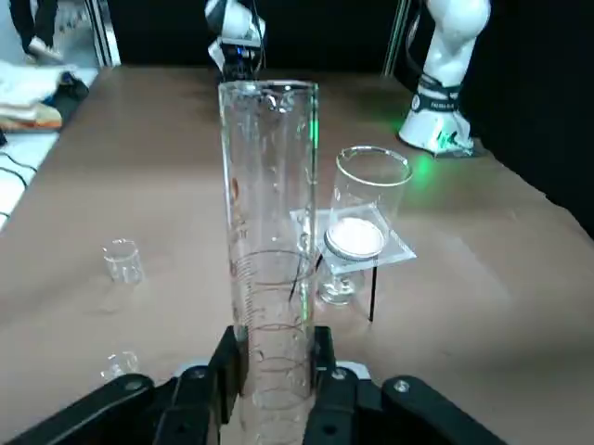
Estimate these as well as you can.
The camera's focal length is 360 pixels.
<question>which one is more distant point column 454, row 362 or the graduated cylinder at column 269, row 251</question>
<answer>point column 454, row 362</answer>
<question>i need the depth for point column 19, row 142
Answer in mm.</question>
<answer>872</answer>
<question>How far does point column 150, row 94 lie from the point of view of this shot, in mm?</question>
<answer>1176</answer>
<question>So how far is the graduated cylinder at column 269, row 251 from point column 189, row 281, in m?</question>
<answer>0.500</answer>
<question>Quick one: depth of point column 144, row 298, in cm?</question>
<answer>55.0</answer>
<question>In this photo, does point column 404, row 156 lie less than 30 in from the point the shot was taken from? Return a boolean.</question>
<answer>False</answer>
